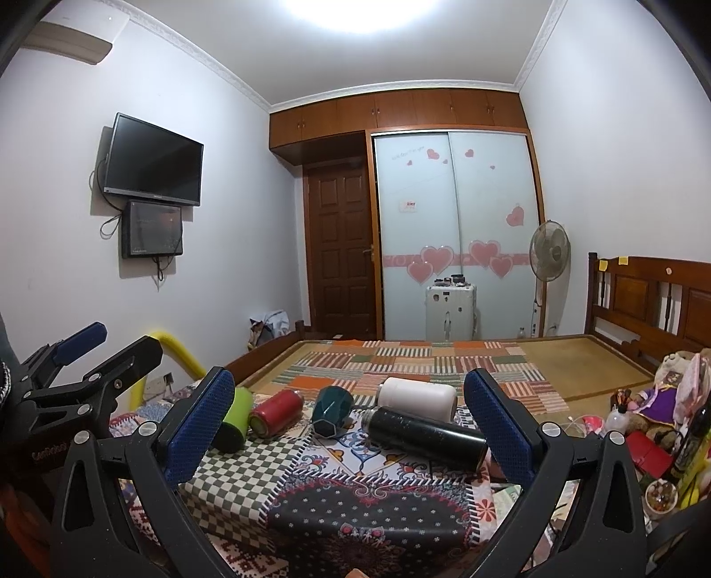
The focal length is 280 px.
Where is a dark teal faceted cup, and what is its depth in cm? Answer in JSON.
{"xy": [331, 411], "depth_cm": 44.1}
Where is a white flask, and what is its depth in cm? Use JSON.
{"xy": [420, 397], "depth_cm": 43.2}
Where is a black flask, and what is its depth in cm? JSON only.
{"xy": [427, 438], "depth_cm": 34.5}
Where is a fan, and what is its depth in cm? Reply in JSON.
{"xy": [549, 258], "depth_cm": 149.9}
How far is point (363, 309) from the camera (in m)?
3.043
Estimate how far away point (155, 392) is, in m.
1.175
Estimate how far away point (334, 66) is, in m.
1.722
